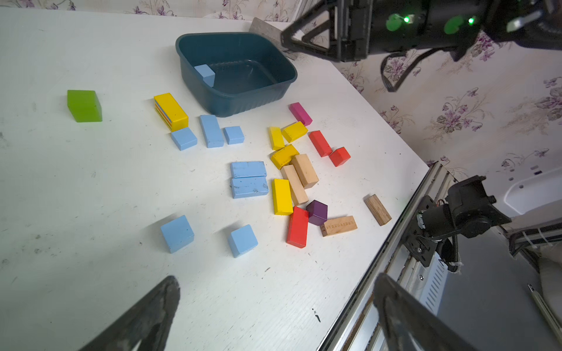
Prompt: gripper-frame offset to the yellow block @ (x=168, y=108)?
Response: 18.0 cm to the left; 2.9 cm up; 27.3 cm forward

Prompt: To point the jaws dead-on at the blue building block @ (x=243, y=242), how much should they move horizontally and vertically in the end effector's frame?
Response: 4.7 cm to the left; 11.3 cm down

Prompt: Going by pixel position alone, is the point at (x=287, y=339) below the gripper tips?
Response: Yes

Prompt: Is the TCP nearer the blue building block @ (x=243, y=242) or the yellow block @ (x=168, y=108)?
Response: The blue building block

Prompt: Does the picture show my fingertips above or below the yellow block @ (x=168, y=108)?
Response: Below

